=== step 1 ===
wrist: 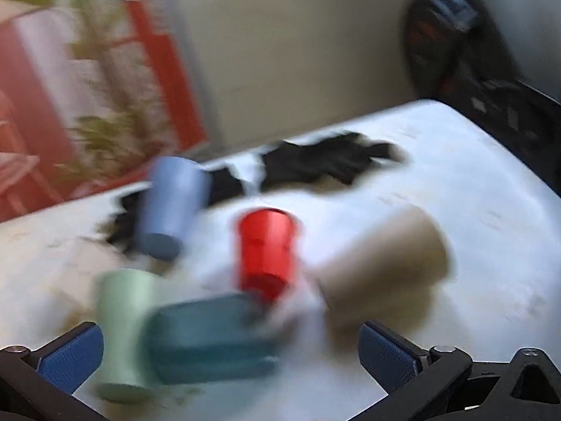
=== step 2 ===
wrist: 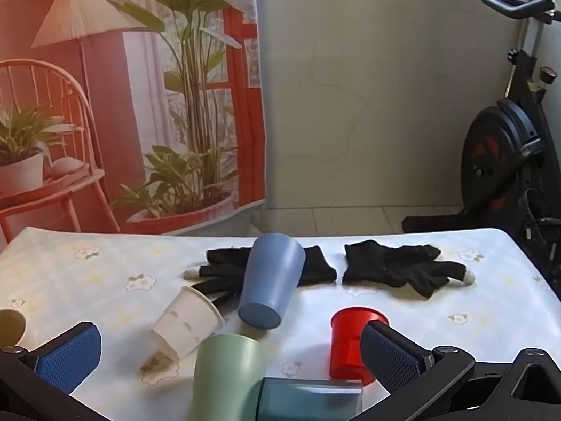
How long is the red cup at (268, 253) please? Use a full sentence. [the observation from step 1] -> The longest visible dimension of the red cup at (268, 253) is 8.8cm.
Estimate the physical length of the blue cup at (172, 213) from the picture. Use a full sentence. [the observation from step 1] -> Lengthwise, the blue cup at (172, 213) comes in at around 12.1cm.
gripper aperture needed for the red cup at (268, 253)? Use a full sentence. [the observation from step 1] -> Measured across, the red cup at (268, 253) comes to 5.2cm.
